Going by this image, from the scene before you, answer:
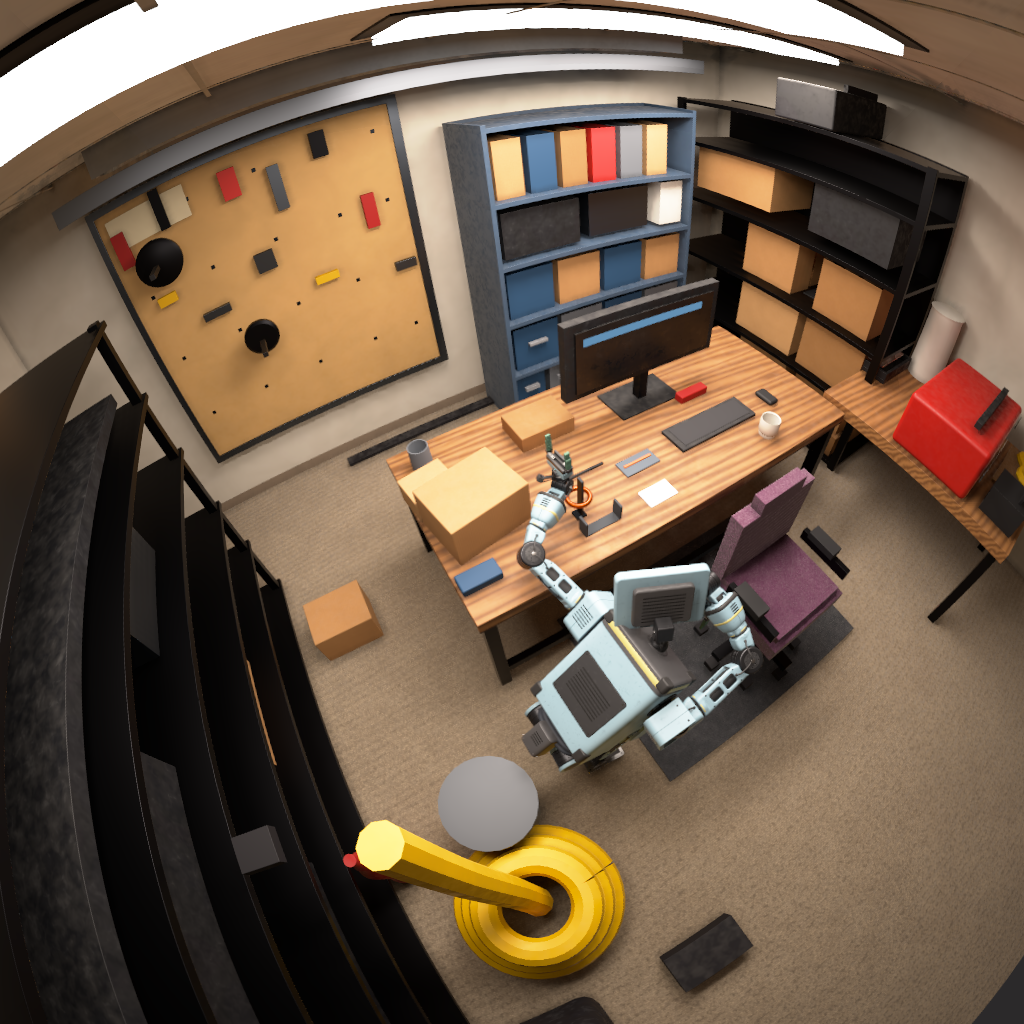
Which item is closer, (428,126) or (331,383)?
(428,126)

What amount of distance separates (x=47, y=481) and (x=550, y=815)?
255.6 cm

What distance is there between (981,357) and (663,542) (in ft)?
8.534

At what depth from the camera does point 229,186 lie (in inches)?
78.54

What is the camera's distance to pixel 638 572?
1519 mm

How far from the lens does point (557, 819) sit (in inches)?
78.92

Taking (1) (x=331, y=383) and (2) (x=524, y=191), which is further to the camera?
(1) (x=331, y=383)

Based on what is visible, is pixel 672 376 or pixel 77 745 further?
pixel 672 376

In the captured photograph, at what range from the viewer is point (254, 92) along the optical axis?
1.389m

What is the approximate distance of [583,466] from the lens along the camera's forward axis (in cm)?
233.3

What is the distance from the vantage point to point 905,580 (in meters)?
2.507

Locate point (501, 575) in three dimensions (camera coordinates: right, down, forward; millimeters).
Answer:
(-41, 249, 1962)

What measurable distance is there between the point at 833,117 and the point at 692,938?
4098mm

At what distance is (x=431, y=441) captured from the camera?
255.1 cm

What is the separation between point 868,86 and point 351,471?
4648 mm

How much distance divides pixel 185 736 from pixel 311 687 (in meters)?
1.350

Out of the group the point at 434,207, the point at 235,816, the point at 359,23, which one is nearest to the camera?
the point at 359,23

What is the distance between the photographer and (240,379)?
2.835 m

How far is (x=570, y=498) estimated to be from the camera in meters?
2.217

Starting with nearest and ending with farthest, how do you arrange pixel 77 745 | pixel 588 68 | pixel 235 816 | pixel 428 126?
pixel 77 745
pixel 235 816
pixel 588 68
pixel 428 126

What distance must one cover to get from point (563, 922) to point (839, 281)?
3.791 m

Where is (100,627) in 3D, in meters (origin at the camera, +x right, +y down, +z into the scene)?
(-1.121, 0.315, 1.021)

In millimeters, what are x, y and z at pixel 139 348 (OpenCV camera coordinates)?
(-2276, -999, 2366)
